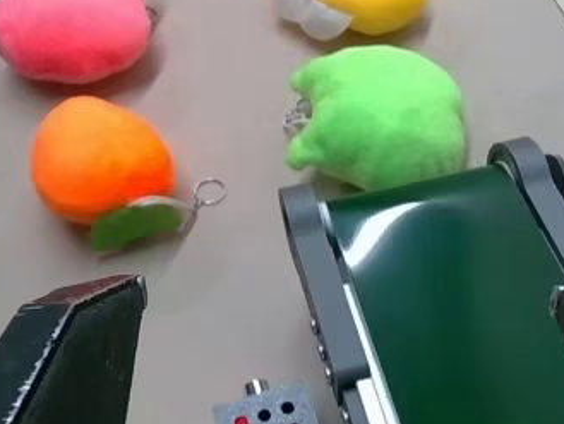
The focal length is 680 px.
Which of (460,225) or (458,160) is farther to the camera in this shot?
(458,160)

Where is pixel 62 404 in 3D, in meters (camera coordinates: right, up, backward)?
(-0.022, -0.019, -0.068)

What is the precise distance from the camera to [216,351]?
31.4cm

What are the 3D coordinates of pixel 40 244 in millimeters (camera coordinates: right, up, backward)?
(-127, -18, -358)

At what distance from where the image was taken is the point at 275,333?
318 millimetres

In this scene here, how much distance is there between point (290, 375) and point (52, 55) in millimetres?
234

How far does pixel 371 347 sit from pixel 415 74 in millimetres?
166

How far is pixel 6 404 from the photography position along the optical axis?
61 millimetres

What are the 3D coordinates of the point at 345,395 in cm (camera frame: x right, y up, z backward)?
(2.2, -6.4, -23.2)

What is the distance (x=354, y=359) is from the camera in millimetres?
236

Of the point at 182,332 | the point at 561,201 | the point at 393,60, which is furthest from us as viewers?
the point at 393,60

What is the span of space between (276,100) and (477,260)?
7.40 inches

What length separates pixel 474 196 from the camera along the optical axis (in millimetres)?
281

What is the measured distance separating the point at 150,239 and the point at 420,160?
5.68 inches

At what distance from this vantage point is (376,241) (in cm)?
27.0

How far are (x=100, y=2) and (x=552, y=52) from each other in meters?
0.277

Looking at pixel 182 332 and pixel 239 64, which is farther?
pixel 239 64

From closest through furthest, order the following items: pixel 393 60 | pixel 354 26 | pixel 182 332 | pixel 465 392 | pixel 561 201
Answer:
pixel 465 392
pixel 561 201
pixel 182 332
pixel 393 60
pixel 354 26

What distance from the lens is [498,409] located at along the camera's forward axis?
22.5 centimetres

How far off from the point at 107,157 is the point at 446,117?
0.170m

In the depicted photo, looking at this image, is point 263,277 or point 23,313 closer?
point 23,313

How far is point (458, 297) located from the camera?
0.252 metres

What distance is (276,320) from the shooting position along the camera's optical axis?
1.056 ft
